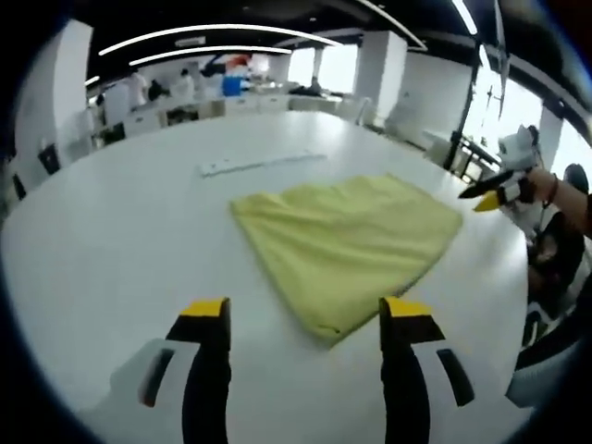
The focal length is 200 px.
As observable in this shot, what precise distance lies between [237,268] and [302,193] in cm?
15.6

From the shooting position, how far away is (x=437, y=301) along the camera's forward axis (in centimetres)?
17.1

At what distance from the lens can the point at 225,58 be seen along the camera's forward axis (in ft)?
12.957

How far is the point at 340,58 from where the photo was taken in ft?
12.858

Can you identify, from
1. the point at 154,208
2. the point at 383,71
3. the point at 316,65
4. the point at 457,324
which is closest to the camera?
the point at 457,324

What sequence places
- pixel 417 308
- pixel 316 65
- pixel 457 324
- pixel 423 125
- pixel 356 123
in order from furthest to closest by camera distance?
pixel 316 65
pixel 423 125
pixel 356 123
pixel 457 324
pixel 417 308

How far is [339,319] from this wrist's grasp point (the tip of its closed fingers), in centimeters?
5.8

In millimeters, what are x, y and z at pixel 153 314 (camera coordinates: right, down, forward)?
(-139, 89, 126)

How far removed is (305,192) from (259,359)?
0.237m

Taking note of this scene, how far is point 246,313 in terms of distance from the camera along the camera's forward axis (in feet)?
0.497

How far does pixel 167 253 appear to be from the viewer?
0.604ft

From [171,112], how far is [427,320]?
4.393m

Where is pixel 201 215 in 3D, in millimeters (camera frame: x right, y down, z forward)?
(-139, -5, 242)

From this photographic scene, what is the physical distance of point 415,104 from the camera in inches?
134.92

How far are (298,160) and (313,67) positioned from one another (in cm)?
602.9

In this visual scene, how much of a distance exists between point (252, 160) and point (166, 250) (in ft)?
0.865

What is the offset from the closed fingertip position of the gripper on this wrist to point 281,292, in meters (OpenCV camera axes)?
(-0.017, 0.017, 0.046)

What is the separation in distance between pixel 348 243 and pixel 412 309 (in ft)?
0.460

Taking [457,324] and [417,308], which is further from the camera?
[457,324]

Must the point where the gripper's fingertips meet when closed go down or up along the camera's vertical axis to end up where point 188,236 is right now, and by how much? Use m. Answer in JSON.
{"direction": "up", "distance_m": 0.029}

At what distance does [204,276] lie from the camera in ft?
0.568

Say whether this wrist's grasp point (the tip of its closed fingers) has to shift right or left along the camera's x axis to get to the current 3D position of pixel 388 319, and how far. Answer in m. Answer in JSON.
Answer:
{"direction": "right", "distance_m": 0.045}

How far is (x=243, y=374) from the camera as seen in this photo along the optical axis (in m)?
0.109

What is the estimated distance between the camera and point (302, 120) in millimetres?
770

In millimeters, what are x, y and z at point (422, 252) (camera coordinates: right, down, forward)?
(159, 46, 226)

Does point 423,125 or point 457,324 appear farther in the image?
point 423,125

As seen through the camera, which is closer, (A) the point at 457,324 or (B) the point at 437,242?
(A) the point at 457,324
